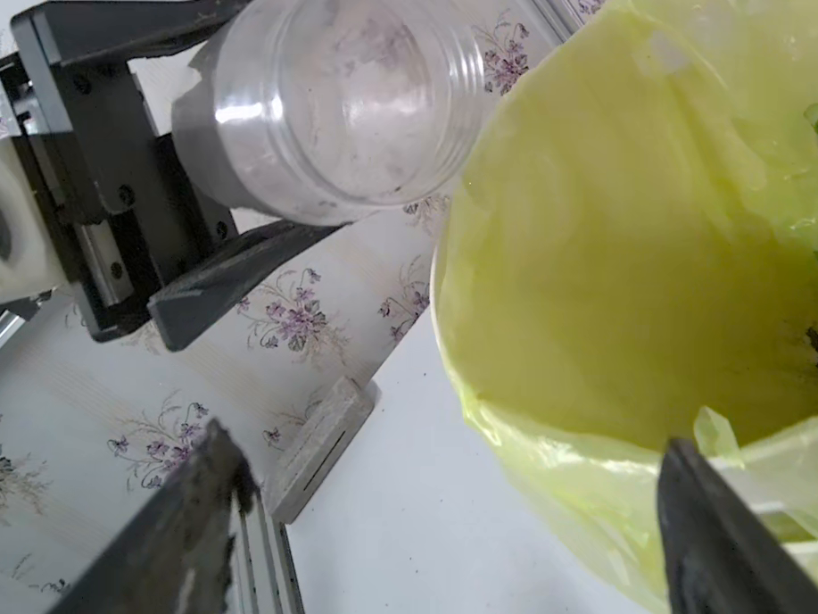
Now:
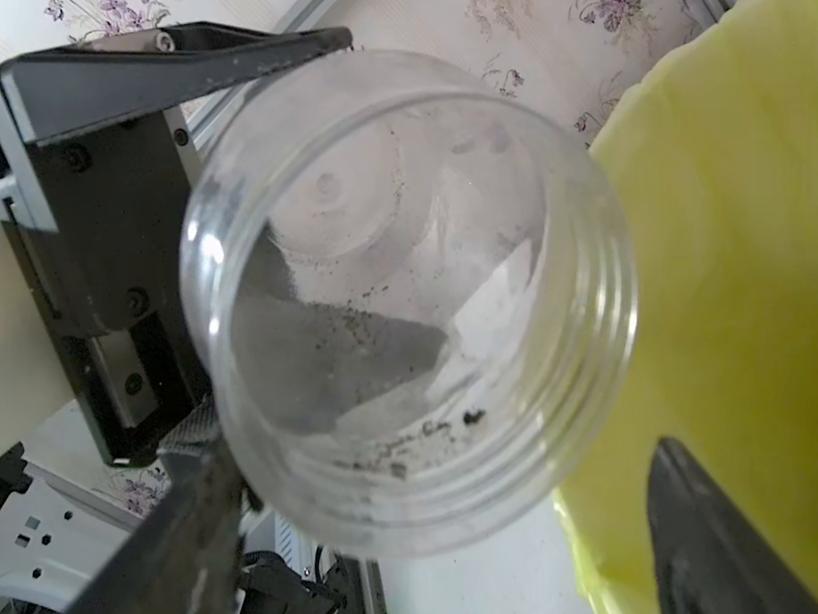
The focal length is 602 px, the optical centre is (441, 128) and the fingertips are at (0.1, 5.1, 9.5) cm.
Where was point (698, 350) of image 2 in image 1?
[571, 299]
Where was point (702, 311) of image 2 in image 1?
[569, 267]
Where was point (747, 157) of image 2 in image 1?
[594, 146]
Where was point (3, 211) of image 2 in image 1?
[15, 127]
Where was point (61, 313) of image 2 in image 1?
[63, 205]
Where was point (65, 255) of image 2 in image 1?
[74, 154]
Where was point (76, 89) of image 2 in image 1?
[97, 23]
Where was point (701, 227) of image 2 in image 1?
[563, 200]
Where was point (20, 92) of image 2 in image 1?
[50, 26]
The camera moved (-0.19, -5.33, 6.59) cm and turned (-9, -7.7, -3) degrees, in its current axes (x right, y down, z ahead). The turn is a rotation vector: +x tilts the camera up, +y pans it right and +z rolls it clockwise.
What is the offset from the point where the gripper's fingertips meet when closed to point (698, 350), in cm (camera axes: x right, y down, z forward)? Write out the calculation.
In image 1: (571, 299)
Lens distortion: small
Without the rotation = (571, 299) rotated by (9, 7.7, 3) degrees = (646, 213)
Disparity in y = 213 - 350 = -137 px
Pixels from centre = 213 - 128 = 85 px
Depth = (focal length · move down - pixels from centre · move ahead) / disparity = (602 · (-5.33) - 85 · 6.59) / (-137) = (-3208.66 - 560.15) / (-137) = -3768.81 / (-137) = 27.5 cm
Right of the camera ≈ 11.8 cm
Down from the camera ≈ 9.4 cm
Offset = (right, down, depth) - fingertips = (11.8, 9.4, 27.5) - (0.1, 5.1, 9.5) = (11.7, 4.3, 18.0) cm
Between the fingers? no
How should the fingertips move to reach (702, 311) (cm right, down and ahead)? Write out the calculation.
In image 1: (569, 267)
Lens distortion: small
Without the rotation = (569, 267) rotated by (9, 7.7, 3) degrees = (647, 182)
Disparity in y = 182 - 311 = -129 px
Pixels from centre = 182 - 128 = 54 px
Depth = (focal length · move down - pixels from centre · move ahead) / disparity = (602 · (-5.33) - 54 · 6.59) / (-129) = (-3208.66 - 355.86) / (-129) = -3564.52 / (-129) = 27.6 cm
Right of the camera ≈ 12.0 cm
Down from the camera ≈ 7.9 cm
Offset = (right, down, depth) - fingertips = (12.0, 7.9, 27.6) - (0.1, 5.1, 9.5) = (11.9, 2.8, 18.1) cm
Between the fingers? no
